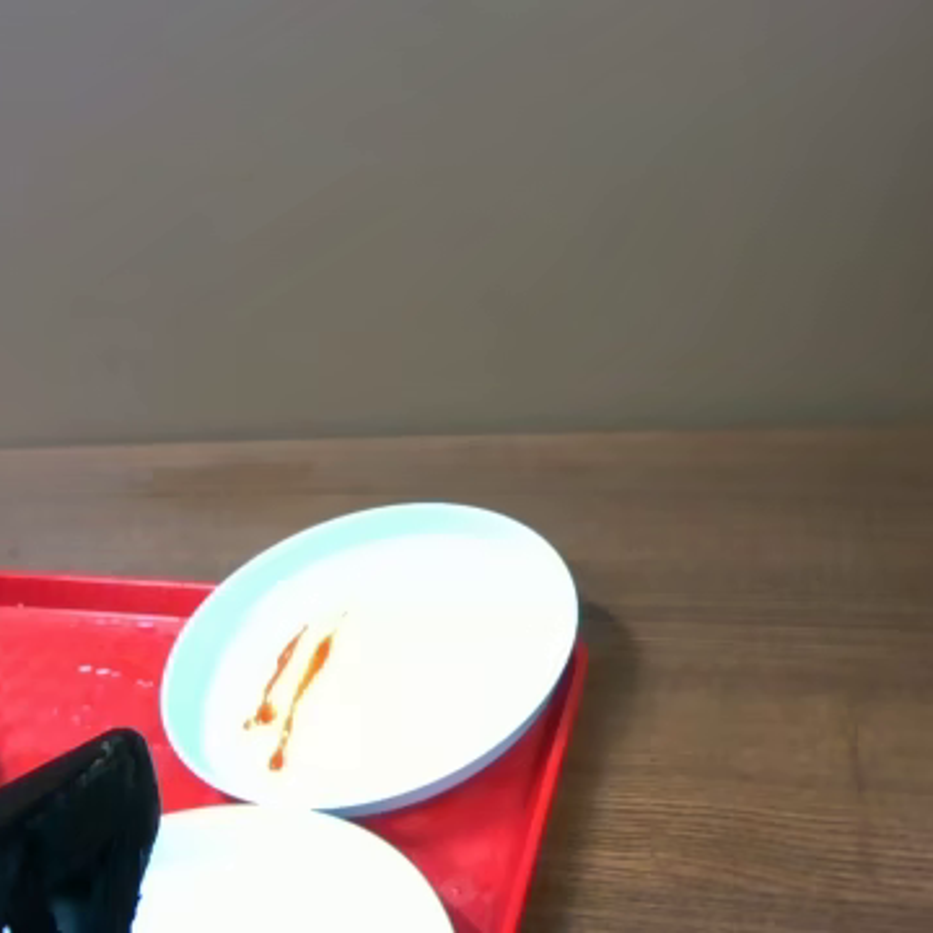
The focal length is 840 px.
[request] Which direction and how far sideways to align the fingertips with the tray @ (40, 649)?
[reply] left by 270 mm
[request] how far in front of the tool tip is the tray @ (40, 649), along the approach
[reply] about 278 mm
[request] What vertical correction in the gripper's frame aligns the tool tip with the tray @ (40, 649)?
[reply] down by 195 mm
